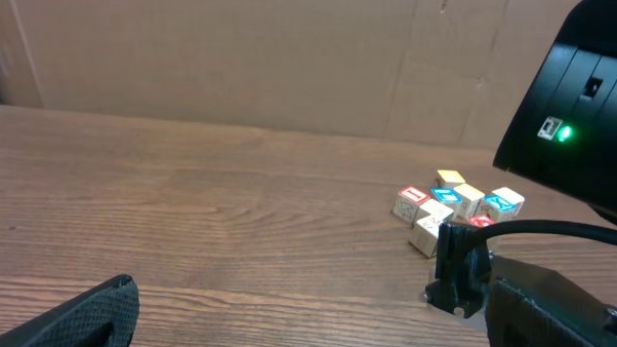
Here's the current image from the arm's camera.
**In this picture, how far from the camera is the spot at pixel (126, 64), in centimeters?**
58.5cm from the camera.

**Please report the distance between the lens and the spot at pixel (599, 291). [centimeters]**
The spot at pixel (599, 291) sits about 33.9cm away.

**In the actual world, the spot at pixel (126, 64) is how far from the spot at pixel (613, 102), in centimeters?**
Just about 66.0cm.

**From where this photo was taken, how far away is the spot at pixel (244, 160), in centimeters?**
Depth: 50.6cm.

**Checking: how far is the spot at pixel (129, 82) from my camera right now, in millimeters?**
Approximately 602mm.

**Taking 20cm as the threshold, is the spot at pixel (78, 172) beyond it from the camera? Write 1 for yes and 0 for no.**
1

